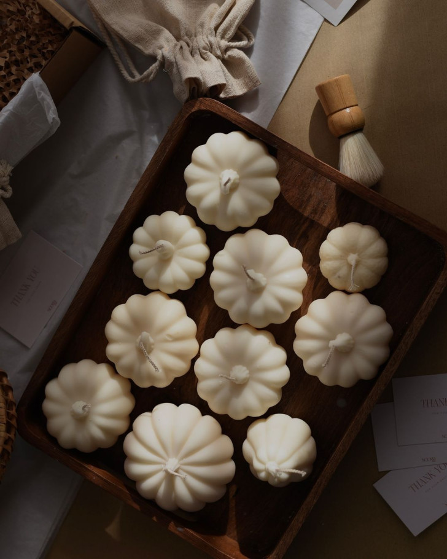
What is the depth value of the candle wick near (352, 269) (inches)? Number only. 25.7
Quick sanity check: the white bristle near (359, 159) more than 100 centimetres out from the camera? no
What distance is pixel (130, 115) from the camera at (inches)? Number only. 29.9
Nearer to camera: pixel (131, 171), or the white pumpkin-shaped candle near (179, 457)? white pumpkin-shaped candle near (179, 457)
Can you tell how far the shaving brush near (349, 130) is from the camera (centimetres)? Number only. 70.4
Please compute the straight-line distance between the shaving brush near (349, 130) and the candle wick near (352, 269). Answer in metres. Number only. 0.133
